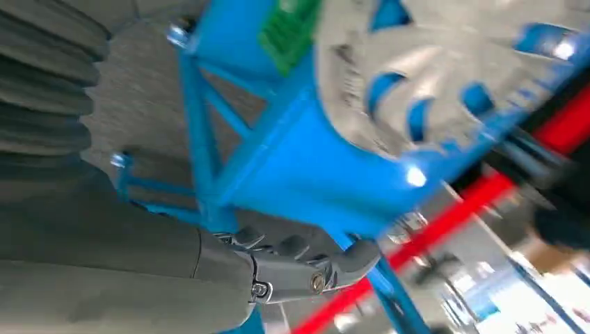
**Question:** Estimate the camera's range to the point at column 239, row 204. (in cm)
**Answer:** 47.6 cm

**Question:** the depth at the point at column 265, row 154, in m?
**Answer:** 0.421 m

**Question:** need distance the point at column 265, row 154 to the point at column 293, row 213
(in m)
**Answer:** 0.163 m

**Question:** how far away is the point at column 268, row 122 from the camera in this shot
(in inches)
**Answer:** 16.0 in

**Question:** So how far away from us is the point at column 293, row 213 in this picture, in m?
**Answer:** 0.544 m

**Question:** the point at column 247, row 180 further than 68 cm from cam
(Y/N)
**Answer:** N

